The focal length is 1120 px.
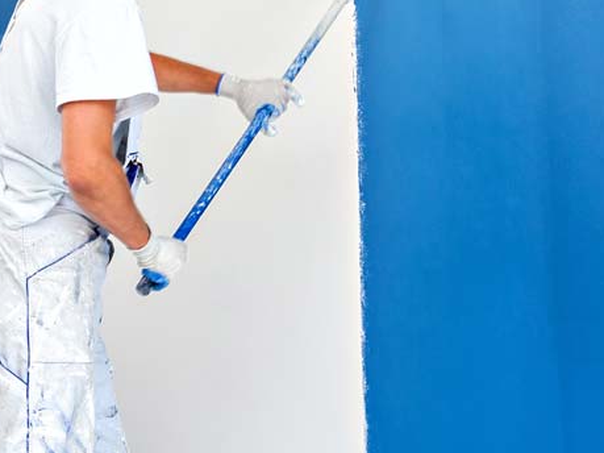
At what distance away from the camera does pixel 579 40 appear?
96.4 inches

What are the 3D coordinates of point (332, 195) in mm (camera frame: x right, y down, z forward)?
(63, -72, 2708)

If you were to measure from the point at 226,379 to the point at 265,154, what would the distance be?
573 millimetres

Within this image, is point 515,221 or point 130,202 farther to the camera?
point 515,221

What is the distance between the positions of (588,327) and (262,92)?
0.81 m

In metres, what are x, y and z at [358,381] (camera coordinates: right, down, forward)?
(0.12, 0.36, 2.64)

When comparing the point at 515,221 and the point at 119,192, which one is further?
the point at 515,221

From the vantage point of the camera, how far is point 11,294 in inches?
68.3

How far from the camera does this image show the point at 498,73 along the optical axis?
252 cm

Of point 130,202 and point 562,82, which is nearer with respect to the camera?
point 130,202

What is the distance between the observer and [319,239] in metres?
2.72

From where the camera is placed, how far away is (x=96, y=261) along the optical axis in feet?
5.97

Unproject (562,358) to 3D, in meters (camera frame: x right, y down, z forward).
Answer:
(0.52, 0.27, 2.42)

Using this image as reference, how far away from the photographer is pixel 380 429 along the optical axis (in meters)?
2.60

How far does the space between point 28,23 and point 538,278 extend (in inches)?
48.2

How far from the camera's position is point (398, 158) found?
2628mm

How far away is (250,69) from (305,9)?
20 centimetres

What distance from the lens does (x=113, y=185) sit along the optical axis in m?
1.68

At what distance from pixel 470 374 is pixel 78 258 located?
106cm

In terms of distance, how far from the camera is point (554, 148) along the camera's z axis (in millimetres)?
2450

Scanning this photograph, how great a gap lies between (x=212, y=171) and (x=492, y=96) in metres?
0.74
